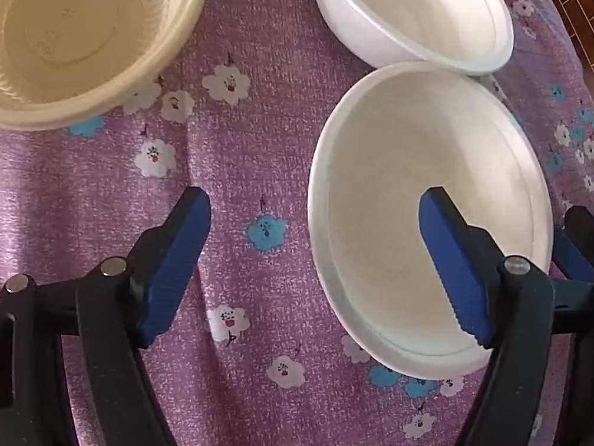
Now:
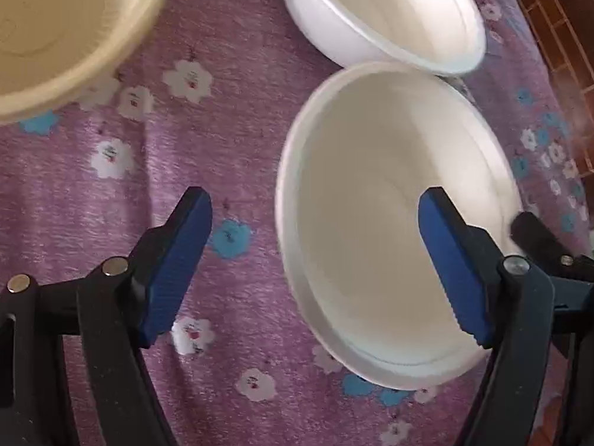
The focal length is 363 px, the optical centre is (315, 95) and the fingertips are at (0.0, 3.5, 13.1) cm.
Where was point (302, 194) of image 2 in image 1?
[332, 190]
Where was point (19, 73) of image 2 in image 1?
[64, 81]
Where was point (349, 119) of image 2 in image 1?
[379, 118]
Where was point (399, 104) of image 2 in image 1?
[428, 103]
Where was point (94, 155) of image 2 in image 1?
[138, 155]
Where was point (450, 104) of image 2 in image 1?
[479, 102]
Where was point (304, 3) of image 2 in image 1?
[335, 7]
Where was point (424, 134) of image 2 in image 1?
[455, 132]
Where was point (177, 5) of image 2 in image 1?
[214, 12]
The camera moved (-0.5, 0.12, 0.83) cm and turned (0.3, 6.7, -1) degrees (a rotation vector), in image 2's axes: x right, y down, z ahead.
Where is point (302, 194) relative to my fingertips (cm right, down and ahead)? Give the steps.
In image 1: (332, 190)
Lens distortion: small
Corrected for the turn = (332, 190) rotated by (-0.3, -6.7, 1) degrees = (288, 192)
Disparity in x = 288 - 302 = -14 px
Pixels from centre = 288 - 315 = -27 px
Depth = (focal length * move right - pixels from centre * move ahead) / disparity = (363 * (-0.5) - (-27) * 0.83) / (-14) = (-181.5 - (-22.41)) / (-14) = -159.09 / (-14) = 11.4 cm
Right of the camera = (x - centre x) * depth / focal length = (302 - 315) * 11.4 / 363 = -0.4 cm
Down from the camera = (y - centre y) * depth / focal length = (194 - 95) * 11.4 / 363 = 3.1 cm
Offset = (right, down, depth) - fingertips = (-0.4, 3.1, 11.4) - (0.0, 3.5, 13.1) = (-0.4, -0.4, -1.7) cm
Between the fingers? yes
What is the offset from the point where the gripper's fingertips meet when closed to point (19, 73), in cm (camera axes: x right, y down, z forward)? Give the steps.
In image 1: (64, 81)
Lens distortion: too large to triangulate
Estimated depth ~ 12.5 cm
Right of the camera ~ -13.6 cm
Down from the camera ~ -1.0 cm
Offset = (right, down, depth) - fingertips = (-13.6, -1.0, 12.5) - (0.0, 3.5, 13.1) = (-13.6, -4.5, -0.6) cm
Between the fingers? no
